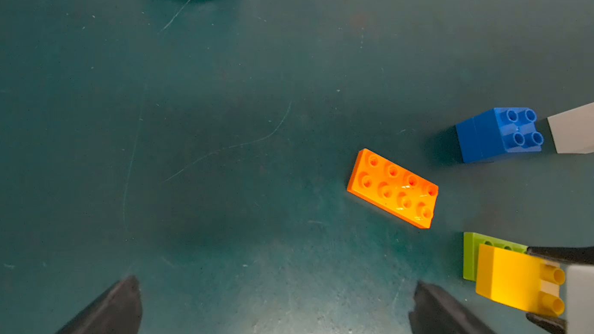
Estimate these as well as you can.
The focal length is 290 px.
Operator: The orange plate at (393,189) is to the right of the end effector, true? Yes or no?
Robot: yes
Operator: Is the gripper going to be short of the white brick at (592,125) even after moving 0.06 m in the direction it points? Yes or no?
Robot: yes
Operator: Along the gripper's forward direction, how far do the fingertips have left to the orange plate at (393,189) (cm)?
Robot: Around 10.7 cm to go.
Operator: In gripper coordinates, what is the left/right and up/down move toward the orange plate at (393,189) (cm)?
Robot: Go 8.3 cm right and 3.6 cm down.
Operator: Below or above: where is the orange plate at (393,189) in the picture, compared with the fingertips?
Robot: The orange plate at (393,189) appears above the fingertips in the picture.
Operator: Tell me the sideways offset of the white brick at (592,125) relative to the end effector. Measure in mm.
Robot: About 254 mm right.
